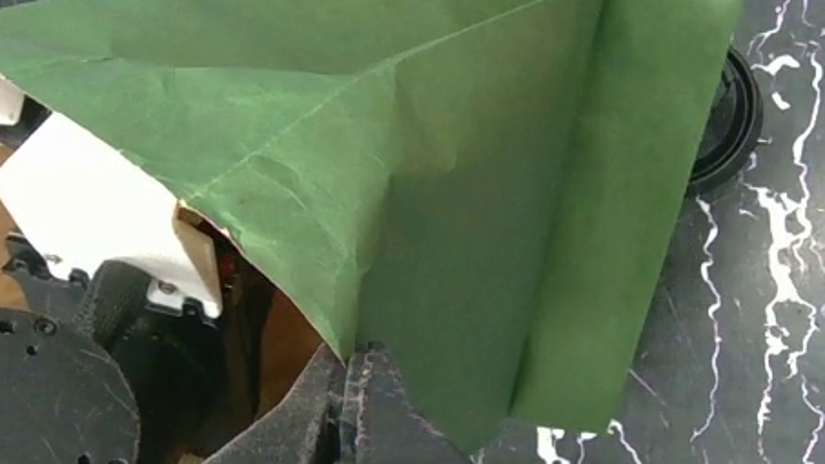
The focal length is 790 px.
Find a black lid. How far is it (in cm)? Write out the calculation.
Position in the image: (734, 122)
Endpoints: (716, 184), (750, 71)
Apparent size = √((750 − 716)² + (184 − 71)²) = 118 px
Physical size ≈ 6.1 cm
Distance from the camera = focal length × physical size ÷ apparent size = 790 × 6.1 ÷ 118 = 40.8 cm
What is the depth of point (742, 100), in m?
0.408
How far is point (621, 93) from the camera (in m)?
0.251
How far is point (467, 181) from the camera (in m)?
0.193
